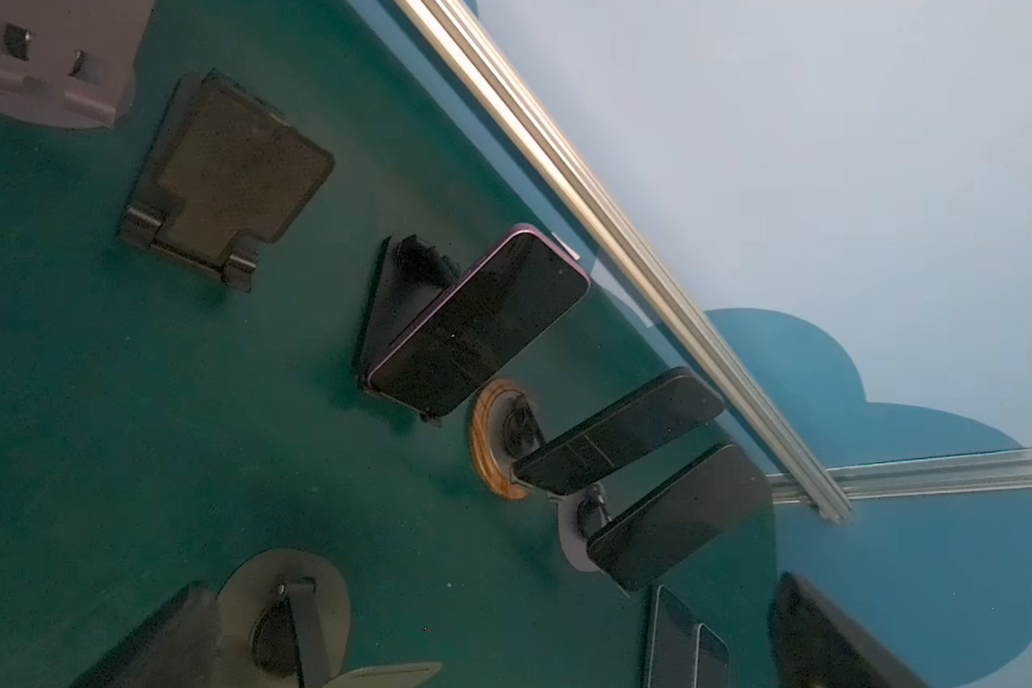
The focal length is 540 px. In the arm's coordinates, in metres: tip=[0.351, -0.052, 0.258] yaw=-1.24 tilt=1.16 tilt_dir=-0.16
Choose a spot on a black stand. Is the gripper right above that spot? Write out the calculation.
Black stand: pixel (417, 270)
Going straight down, the gripper lands at: (86, 603)
Error right in the picture ≈ 0.155 m
Error up in the picture ≈ 0.209 m
Picture right, in the arm's axes = (cos(yaw), sin(yaw)) = (cos(-1.24), sin(-1.24)) = (0.325, -0.946)
Picture up, in the arm's axes = (-sin(yaw), cos(yaw)) = (0.946, 0.325)
Move = error right × picture right + error up × picture up = 0.155 × (0.325, -0.946) + 0.209 × (0.946, 0.325) = (0.248, -0.079) m
Target = tip + move = (0.351, -0.052) + (0.248, -0.079) = (0.599, -0.131) m
Length of the move = √(0.248² + (-0.079)²) = 0.260 m
Lined up (within 0.02 m)? 0.260 ≥ 0.02, so no
